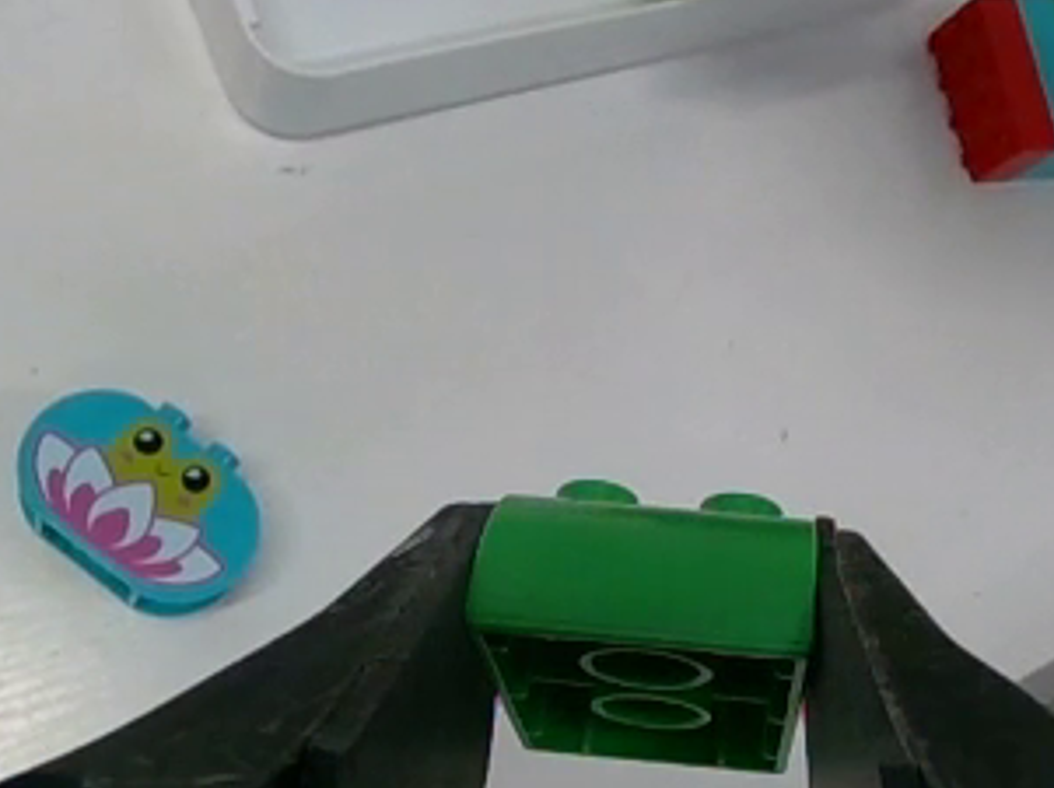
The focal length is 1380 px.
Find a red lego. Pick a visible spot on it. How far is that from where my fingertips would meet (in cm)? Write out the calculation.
Where the fingertips would meet: pixel (647, 548), depth ≈ 14.9 cm
Red lego: pixel (989, 68), depth ≈ 50.8 cm
Ahead = object depth − fingertip depth = 50.8 − 14.9 = 35.9 cm
Right of the fingertips ≈ 11.2 cm
Down from the fingertips ≈ -13.7 cm
Distance = √(ahead² + right² + down²) = √(35.9² + 11.2² + (-13.7)²) = 40.0 cm
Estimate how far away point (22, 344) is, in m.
0.368
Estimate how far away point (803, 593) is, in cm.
12.7
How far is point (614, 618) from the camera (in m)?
0.126
